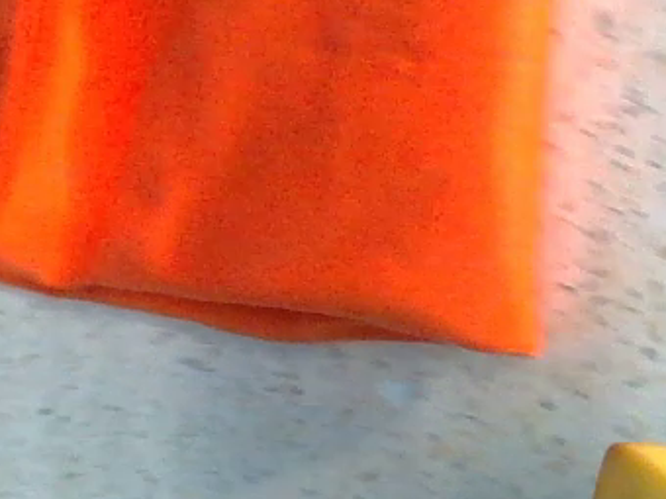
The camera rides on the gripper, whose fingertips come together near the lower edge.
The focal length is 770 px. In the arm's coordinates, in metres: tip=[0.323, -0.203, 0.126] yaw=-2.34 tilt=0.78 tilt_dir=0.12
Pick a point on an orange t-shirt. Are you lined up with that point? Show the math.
Orange t-shirt: pixel (198, 32)
Where the gripper would land if lowered straight down: (520, 353)
Gap right in the picture ≈ -0.084 m
Gap up in the picture ≈ 0.081 m
Picture right, in the arm's axes = (cos(yaw), sin(yaw)) = (cos(-2.34), sin(-2.34)) = (-0.696, -0.718)
Picture up, in the arm's axes = (-sin(yaw), cos(yaw)) = (0.718, -0.696)
Move = gap right · picture right + gap up · picture up = -0.084 · (-0.696, -0.718) + 0.081 · (0.718, -0.696) = (0.117, 0.004) m
Target = tip + move = (0.323, -0.203) + (0.117, 0.004) = (0.440, -0.199) m
Length of the move = √(0.117² + 0.004²) = 0.117 m
Lined up (within 0.02 m)? 0.117 ≥ 0.02, so no
